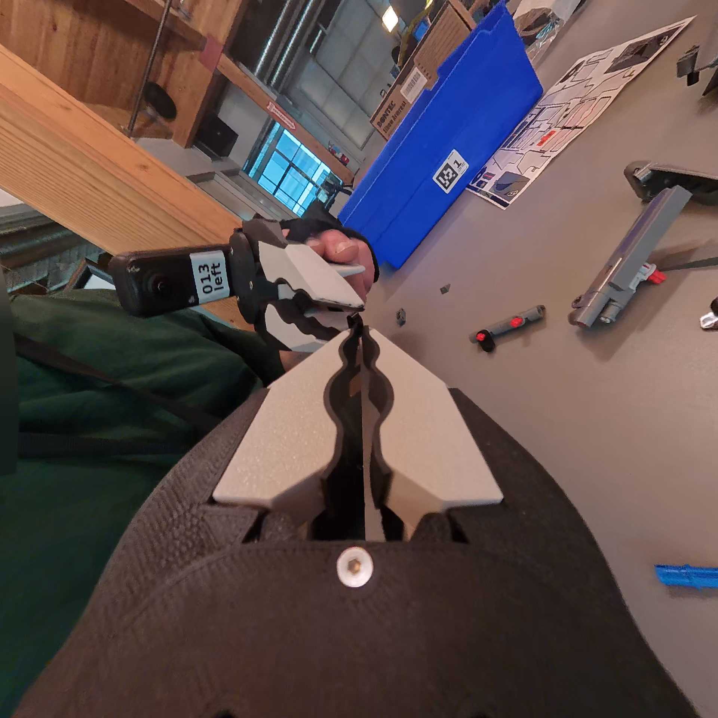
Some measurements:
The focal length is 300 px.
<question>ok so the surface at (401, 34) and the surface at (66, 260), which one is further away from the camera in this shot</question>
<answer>The surface at (401, 34).</answer>
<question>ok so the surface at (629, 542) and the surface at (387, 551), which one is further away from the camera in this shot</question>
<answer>The surface at (629, 542).</answer>
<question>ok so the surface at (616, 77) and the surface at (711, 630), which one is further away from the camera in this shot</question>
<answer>The surface at (616, 77).</answer>
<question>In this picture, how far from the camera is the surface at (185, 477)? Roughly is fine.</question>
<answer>Roughly 7 centimetres.</answer>
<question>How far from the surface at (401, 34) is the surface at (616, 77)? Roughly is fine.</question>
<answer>Roughly 689 centimetres.</answer>
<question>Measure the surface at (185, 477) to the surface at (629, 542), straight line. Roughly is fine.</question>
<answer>Roughly 14 centimetres.</answer>
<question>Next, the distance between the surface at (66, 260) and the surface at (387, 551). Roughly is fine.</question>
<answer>Roughly 450 centimetres.</answer>
